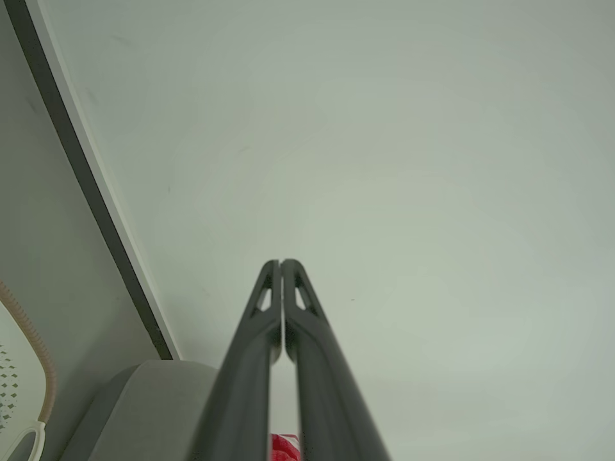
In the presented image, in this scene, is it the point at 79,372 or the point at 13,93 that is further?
the point at 79,372

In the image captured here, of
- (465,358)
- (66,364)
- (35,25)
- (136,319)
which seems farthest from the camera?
(465,358)

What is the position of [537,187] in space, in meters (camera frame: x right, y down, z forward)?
(0.471, -0.087, 0.679)

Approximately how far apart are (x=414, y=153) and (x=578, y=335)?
0.738m

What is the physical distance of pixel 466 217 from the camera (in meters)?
0.710

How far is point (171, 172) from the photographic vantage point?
640 mm

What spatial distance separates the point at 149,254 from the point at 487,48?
2.652ft

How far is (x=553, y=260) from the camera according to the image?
0.768 m

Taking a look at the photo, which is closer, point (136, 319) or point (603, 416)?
point (136, 319)

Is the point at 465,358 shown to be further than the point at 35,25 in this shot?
Yes

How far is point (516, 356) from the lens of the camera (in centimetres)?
93.2

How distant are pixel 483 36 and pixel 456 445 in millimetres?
1350

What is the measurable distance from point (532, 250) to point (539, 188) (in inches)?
6.14

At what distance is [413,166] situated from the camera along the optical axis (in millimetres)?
650

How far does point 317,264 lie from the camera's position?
2.506 ft

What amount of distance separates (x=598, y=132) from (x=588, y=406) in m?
0.959

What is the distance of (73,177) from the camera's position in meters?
0.626

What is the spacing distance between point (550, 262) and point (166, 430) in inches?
35.82

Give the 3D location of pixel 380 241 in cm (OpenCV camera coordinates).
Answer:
(16.5, 2.6, 73.5)

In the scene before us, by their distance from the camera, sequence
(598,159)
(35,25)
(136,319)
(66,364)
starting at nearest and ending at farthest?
(35,25)
(66,364)
(598,159)
(136,319)

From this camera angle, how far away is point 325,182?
2.165 ft

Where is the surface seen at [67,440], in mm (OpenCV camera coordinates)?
(-485, 427, 547)

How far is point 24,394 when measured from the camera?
14.28 inches
